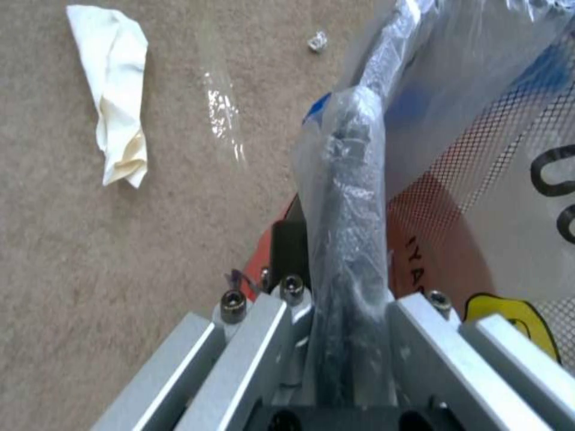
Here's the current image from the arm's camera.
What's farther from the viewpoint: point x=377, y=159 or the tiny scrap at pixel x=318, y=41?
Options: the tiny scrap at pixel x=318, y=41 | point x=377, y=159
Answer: the tiny scrap at pixel x=318, y=41
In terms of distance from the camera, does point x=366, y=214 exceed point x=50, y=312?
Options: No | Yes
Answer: No
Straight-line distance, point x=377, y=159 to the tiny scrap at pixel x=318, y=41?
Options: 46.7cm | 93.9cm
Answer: 46.7cm
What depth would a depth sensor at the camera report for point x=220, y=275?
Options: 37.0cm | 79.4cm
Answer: 37.0cm
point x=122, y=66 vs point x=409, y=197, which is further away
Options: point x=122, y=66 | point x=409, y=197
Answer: point x=122, y=66
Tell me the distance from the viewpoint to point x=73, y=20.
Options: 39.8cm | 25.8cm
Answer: 39.8cm
